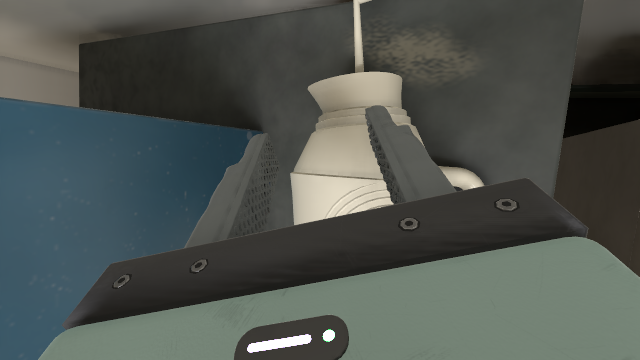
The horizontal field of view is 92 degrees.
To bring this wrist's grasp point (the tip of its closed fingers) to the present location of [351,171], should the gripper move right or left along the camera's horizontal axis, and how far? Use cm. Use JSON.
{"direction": "right", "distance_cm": 2.2}

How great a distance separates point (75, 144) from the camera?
22.1 centimetres

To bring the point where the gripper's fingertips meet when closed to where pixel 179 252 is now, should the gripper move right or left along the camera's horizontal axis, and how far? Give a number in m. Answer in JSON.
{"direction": "left", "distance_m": 0.037}

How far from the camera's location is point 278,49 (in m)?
0.392

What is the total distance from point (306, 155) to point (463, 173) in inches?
5.70

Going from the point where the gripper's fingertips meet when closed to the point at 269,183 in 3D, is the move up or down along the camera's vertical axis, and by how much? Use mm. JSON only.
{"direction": "down", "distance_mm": 26}

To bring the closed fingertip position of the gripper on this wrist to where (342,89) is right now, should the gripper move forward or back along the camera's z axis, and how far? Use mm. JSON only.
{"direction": "forward", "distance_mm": 62}

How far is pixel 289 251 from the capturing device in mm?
71

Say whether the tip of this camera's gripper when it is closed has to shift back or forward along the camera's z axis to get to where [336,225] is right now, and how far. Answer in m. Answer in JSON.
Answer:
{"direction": "back", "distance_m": 0.110}

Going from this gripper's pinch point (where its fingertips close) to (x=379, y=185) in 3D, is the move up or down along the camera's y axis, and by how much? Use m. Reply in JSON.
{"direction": "down", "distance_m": 0.028}

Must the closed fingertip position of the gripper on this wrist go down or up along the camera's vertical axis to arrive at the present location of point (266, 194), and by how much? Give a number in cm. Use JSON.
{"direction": "down", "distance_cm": 3.2}

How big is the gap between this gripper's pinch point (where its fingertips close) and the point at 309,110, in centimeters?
20.2

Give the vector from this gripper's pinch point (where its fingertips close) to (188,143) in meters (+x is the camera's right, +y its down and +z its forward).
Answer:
(-0.131, -0.012, 0.122)

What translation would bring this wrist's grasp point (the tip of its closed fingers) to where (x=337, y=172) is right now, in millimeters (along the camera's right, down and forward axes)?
(12, 19, 39)

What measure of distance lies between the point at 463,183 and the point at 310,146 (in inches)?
5.71

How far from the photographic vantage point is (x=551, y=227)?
58 millimetres

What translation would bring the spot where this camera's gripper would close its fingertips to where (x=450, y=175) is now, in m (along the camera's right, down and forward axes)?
(0.118, 0.020, 0.094)

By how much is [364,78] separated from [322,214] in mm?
111

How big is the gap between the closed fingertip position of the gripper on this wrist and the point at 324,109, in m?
0.091

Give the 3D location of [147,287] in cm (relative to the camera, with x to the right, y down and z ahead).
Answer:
(-4.0, 2.5, 7.2)
